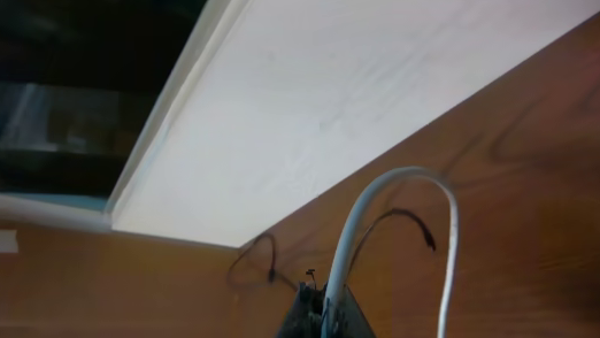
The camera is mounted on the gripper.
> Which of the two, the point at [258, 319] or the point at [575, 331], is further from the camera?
The point at [258, 319]
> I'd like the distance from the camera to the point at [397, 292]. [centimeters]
58.0 cm
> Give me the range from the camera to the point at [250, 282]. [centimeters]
101.2 cm
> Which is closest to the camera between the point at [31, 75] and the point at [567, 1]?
The point at [567, 1]
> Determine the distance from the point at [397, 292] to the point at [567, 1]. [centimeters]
44.7 cm
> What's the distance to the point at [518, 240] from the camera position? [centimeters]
44.1 cm
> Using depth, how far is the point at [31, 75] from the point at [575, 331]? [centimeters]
82.9 cm
